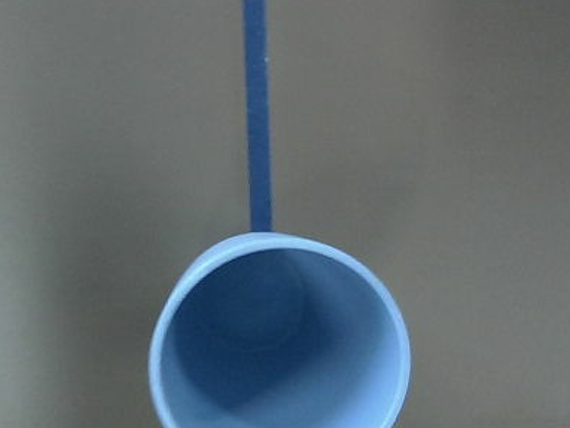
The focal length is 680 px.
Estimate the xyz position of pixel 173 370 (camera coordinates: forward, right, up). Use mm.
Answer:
(229, -38, -53)

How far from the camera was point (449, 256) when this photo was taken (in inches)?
12.61

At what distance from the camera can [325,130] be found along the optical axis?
0.31 meters

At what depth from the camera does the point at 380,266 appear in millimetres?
317

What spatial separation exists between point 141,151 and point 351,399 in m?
0.14

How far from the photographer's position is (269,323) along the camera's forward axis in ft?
1.02

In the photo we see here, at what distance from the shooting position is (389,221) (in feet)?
1.03

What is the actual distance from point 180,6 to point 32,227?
0.12 metres

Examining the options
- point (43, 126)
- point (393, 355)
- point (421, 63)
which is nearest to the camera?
point (393, 355)

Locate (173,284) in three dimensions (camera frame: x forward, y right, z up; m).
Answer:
(0.304, -0.051, -0.032)

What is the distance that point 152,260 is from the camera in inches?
11.89

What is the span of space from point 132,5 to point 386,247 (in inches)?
6.18

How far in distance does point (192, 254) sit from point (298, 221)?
0.05 m

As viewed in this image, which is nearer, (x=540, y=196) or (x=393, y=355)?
(x=393, y=355)

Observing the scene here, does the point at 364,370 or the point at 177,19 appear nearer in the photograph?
the point at 364,370

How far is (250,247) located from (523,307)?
164 mm

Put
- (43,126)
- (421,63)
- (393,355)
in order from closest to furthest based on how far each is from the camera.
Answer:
(393,355) → (43,126) → (421,63)

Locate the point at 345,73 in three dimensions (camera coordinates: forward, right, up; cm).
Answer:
(30.6, 2.7, 6.3)

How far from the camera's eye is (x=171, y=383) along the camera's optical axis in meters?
0.22

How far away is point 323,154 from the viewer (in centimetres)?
30.8

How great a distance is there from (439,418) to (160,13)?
22.8 cm

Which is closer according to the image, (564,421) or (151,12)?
(151,12)

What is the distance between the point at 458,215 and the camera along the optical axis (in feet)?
1.05
